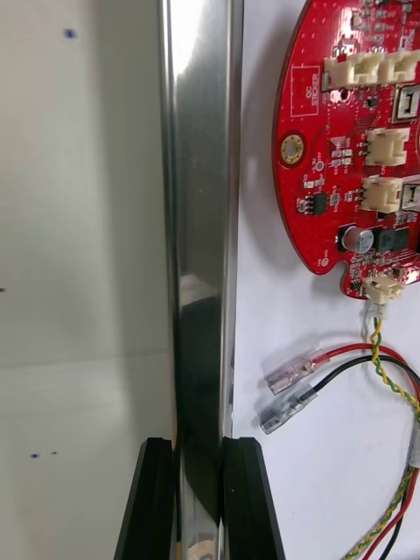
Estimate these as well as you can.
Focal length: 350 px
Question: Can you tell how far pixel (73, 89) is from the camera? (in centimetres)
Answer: 7.9

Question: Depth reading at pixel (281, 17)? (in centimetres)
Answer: 8.6

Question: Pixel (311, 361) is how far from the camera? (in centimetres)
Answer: 12.9

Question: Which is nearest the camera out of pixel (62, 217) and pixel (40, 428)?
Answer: pixel (62, 217)

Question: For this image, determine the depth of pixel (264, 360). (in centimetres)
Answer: 12.6

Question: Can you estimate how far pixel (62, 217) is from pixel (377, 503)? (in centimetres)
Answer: 21.3

